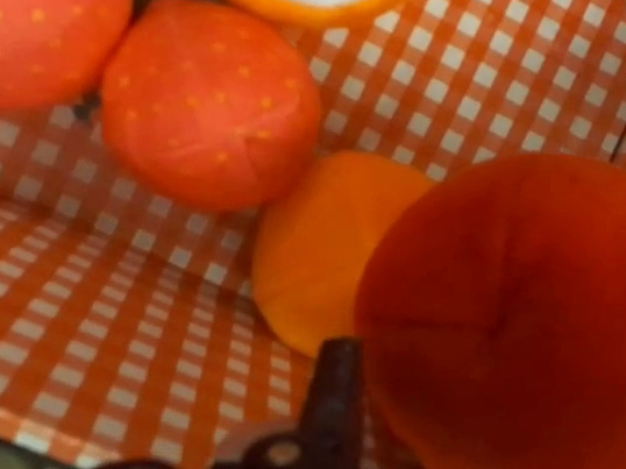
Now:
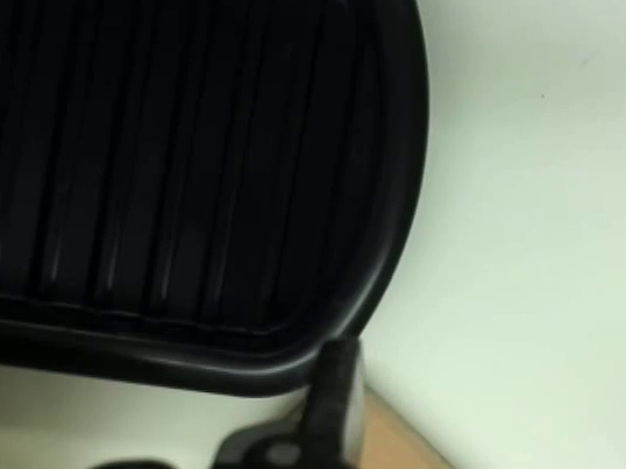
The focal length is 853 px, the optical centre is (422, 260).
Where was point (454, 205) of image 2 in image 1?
out of view
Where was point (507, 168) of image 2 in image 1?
out of view
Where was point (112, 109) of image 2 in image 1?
out of view
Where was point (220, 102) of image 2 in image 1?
out of view
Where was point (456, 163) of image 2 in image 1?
out of view
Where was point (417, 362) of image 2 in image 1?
out of view
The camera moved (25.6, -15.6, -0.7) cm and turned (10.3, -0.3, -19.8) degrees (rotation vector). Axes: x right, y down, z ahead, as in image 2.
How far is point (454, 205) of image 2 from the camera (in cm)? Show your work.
Match in image 1: out of view, so can't triangulate
Depth by eye ≈ 29.6 cm
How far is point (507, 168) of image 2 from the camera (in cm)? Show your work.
Match in image 1: out of view, so can't triangulate
Depth by eye ≈ 29.9 cm
